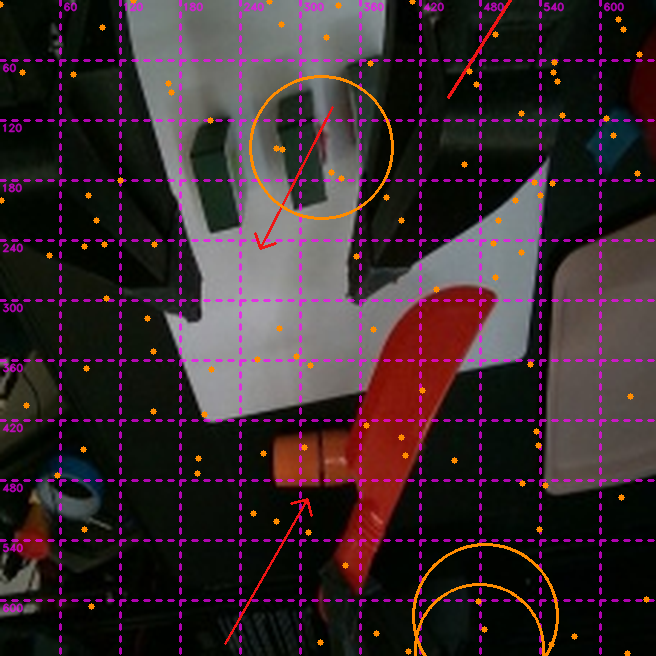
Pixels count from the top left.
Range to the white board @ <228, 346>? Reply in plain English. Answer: The camera depth at the white board @ <228, 346> is 0.33 m.
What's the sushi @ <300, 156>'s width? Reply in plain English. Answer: The true width of the sushi @ <300, 156> is 0.02 m.
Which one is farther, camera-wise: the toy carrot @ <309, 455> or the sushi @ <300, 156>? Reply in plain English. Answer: Between the sushi @ <300, 156> and the toy carrot @ <309, 455>, the one that lies farther from the camera is the toy carrot.
